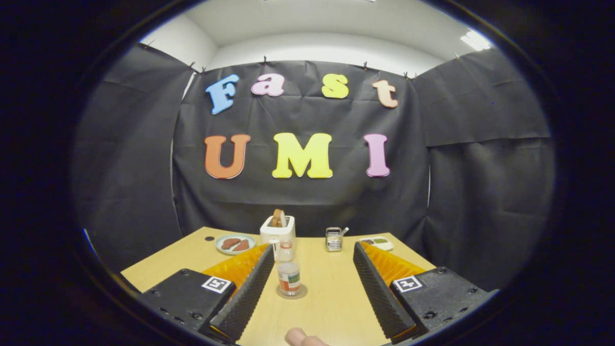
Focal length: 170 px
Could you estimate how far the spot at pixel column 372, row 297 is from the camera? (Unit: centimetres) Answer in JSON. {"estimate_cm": 7.1}
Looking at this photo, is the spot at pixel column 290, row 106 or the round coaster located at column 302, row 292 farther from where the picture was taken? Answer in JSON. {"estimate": "spot at pixel column 290, row 106"}
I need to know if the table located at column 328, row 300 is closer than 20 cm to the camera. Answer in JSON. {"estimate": false}
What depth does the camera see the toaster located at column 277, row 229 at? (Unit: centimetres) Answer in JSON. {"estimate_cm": 57.7}
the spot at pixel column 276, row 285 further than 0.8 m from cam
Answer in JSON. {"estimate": false}
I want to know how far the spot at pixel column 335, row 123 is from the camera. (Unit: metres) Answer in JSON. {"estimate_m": 0.971}
